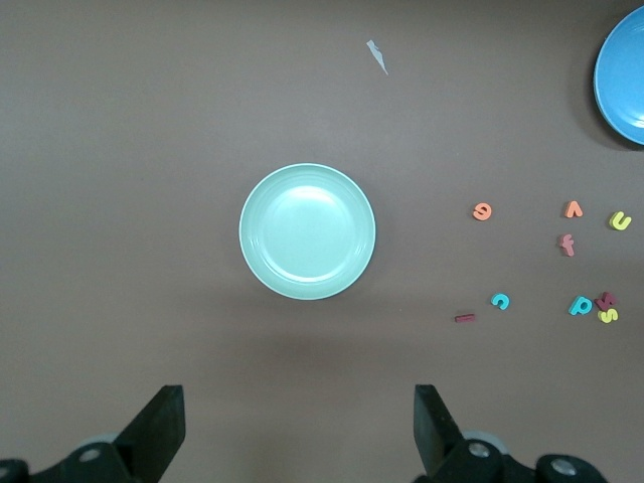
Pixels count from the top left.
Question: How far up or down in the gripper frame must the TCP shift to be aligned with the green plate at [307, 223], in centimetres? Answer in JSON. Positive means down.
Answer: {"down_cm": -5.8}

Question: Distance from the jaw tips to the green plate at [307, 223] along the approach axis, in centimetres? Answer in JSON.
Answer: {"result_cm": 42.2}

